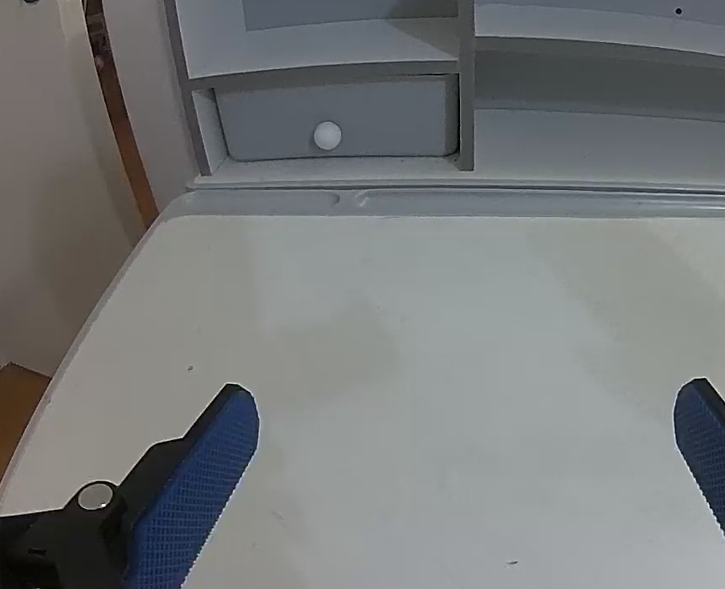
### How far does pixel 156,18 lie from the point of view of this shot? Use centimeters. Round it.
It's about 53 cm away.

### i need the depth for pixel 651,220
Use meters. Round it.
The depth is 0.36 m.

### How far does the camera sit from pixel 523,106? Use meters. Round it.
0.52 m, roughly.

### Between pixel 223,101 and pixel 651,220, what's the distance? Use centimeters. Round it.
My estimate is 39 cm.

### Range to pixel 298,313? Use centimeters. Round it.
It's 34 cm away.

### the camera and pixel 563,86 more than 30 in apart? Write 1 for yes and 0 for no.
0

